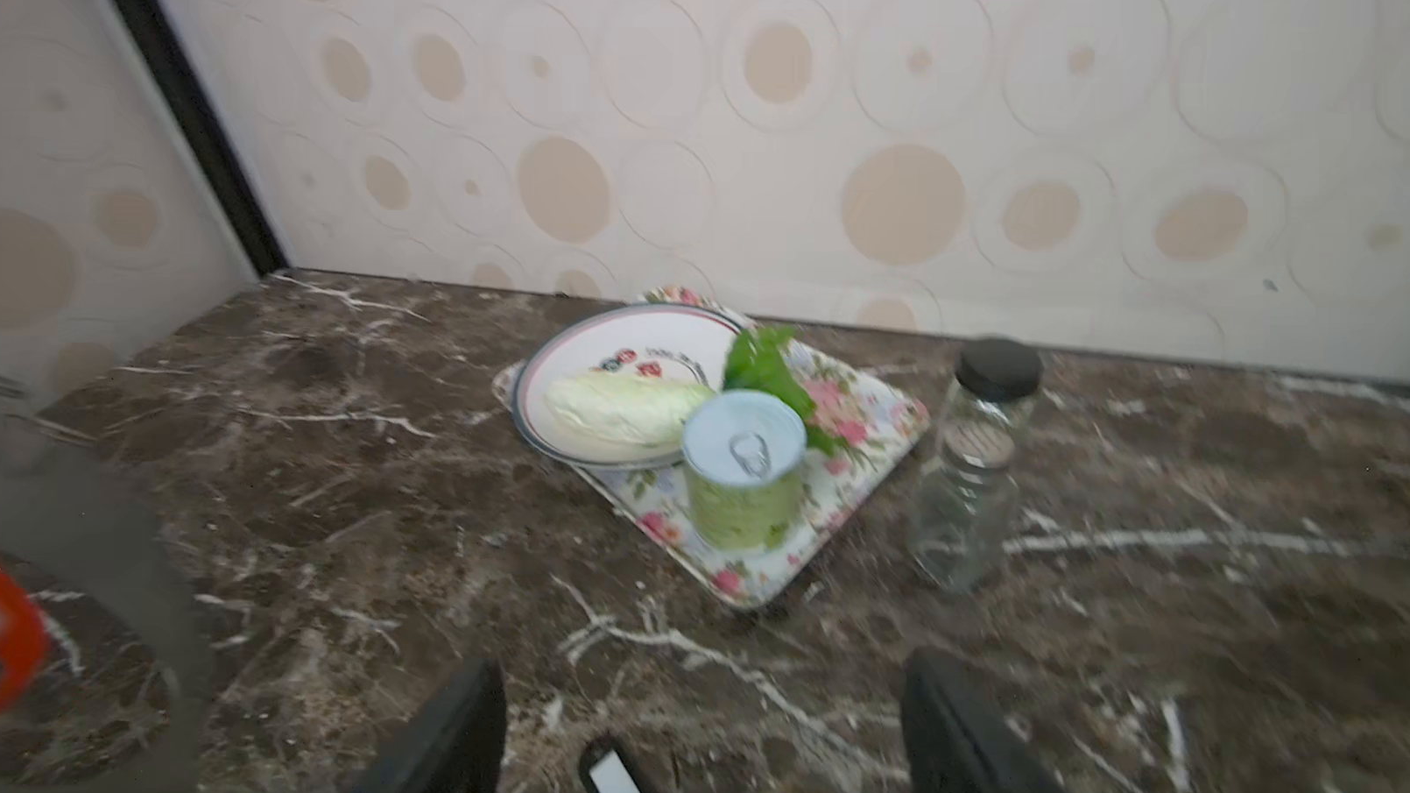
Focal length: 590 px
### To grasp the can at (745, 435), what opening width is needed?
6.5cm

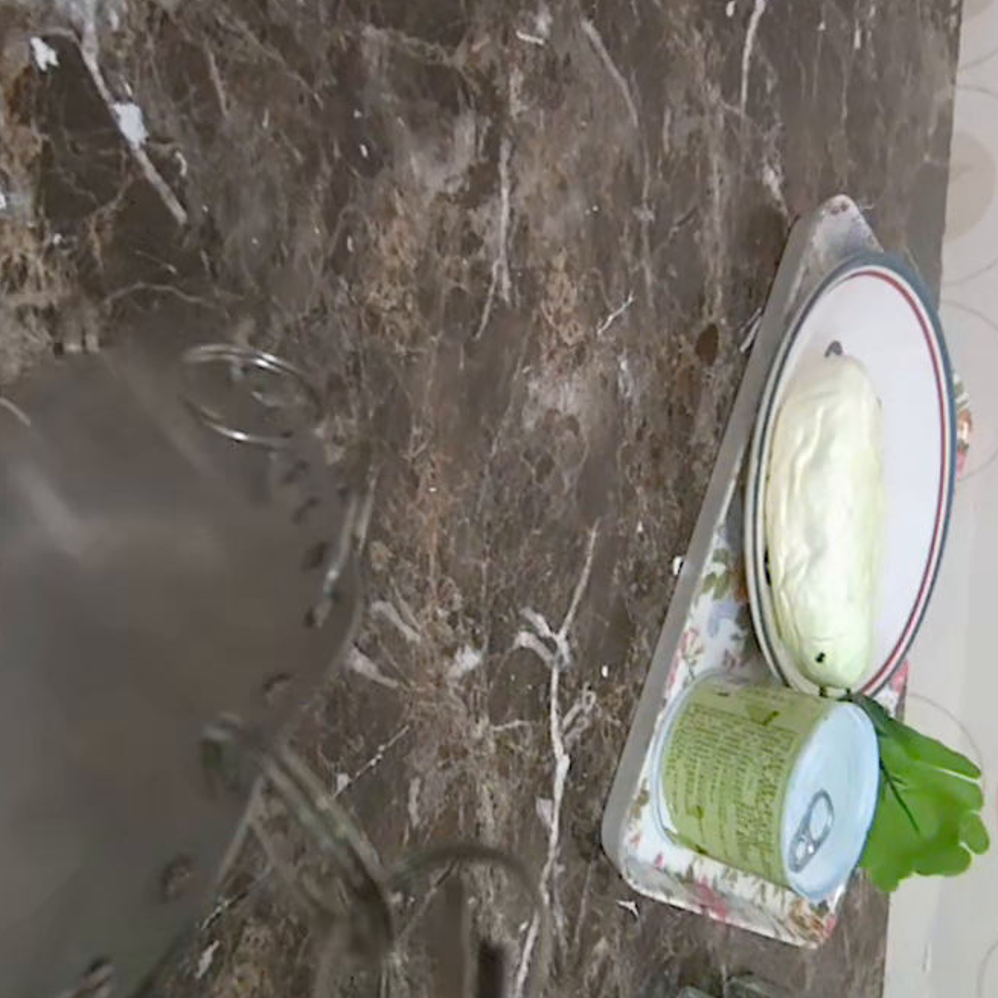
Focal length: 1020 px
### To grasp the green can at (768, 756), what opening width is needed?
9.2cm

